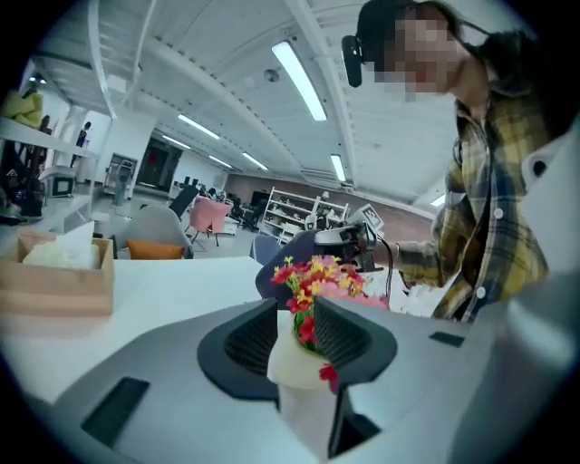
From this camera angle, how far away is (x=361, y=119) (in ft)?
5.600

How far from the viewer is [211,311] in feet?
0.781

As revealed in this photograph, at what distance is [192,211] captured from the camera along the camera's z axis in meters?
2.076

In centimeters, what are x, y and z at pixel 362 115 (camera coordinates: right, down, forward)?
(109.1, -181.7, 162.0)

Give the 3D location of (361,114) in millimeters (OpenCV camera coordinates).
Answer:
(1060, -1828, 1618)

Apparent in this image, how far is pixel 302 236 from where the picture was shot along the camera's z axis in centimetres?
27.2

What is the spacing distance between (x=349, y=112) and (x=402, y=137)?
983mm

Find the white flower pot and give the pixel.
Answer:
(294,366)

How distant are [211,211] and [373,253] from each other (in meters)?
2.453

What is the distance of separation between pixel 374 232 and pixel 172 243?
1.077 meters

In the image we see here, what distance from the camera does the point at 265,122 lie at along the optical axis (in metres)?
2.617

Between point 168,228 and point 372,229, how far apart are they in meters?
1.091

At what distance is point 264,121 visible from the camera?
8.512 ft

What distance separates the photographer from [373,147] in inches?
88.21

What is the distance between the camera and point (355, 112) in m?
1.625
